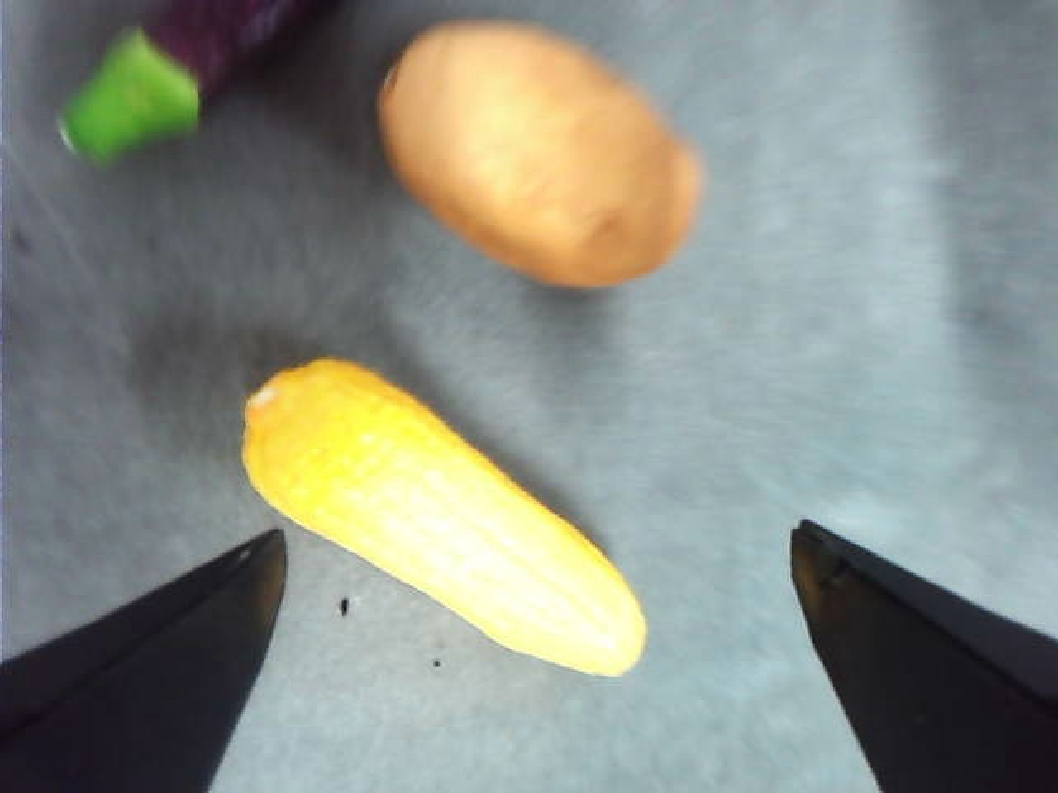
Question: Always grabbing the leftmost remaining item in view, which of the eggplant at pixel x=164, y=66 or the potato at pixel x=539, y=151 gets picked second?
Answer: the potato

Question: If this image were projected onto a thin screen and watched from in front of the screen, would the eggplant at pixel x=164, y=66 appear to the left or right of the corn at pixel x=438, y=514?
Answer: left

